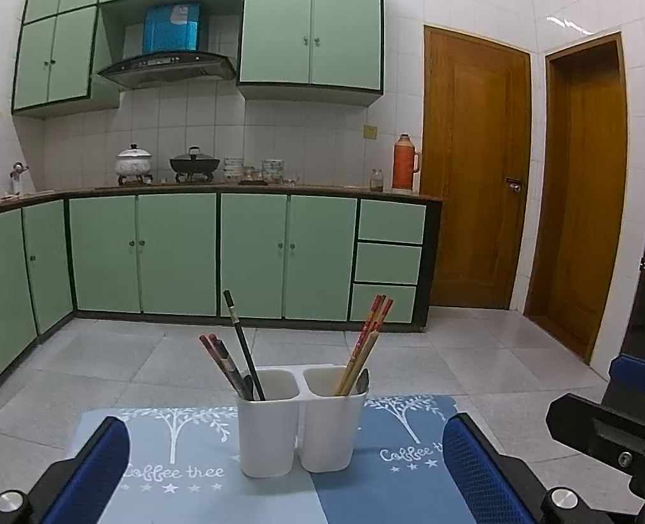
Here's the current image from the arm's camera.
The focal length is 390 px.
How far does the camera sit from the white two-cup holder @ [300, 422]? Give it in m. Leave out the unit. 0.41
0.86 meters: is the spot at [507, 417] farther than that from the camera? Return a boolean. true
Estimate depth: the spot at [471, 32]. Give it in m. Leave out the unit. 2.32
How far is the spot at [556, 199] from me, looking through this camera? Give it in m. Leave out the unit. 2.47
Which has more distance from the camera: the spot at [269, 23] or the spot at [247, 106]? spot at [247, 106]
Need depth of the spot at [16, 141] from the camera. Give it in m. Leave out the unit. 1.91
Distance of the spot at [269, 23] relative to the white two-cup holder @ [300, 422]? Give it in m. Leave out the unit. 2.09
